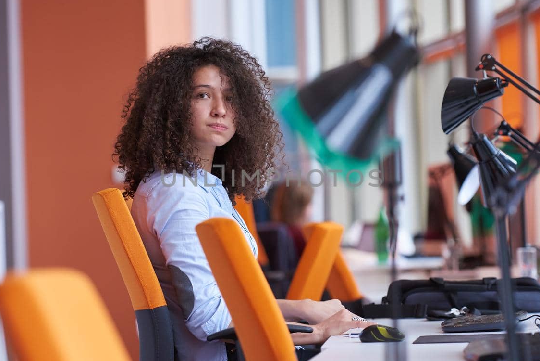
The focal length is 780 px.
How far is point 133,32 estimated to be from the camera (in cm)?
582

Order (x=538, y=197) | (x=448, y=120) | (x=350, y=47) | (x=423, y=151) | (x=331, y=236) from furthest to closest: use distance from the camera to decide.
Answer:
(x=350, y=47)
(x=423, y=151)
(x=538, y=197)
(x=331, y=236)
(x=448, y=120)

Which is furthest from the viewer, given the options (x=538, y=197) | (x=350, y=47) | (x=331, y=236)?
(x=350, y=47)

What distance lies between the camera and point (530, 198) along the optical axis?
5.60 m

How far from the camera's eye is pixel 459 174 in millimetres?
3133

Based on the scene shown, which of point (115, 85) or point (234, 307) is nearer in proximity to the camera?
point (234, 307)

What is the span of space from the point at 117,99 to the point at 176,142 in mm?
3428

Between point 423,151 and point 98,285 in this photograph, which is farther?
point 423,151

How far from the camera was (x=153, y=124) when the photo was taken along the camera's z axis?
2.48 meters

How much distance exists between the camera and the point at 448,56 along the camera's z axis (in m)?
7.44

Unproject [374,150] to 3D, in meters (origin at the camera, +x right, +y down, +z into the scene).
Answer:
(0.17, -0.05, 1.28)

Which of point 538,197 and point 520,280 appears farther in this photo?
point 538,197

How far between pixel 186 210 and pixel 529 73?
4272mm

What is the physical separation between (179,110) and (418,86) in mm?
5795

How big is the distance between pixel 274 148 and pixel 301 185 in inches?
133

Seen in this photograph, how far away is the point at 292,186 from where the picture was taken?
628 cm

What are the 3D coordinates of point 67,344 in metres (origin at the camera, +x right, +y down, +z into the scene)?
(-0.22, 0.17, 0.83)

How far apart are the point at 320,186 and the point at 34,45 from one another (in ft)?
14.6

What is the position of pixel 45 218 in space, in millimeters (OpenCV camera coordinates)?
(-1638, 279, 5721)

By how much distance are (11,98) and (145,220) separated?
292 centimetres

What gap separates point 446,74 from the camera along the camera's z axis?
754cm

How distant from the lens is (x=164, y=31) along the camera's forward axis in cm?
622

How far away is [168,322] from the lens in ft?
7.02
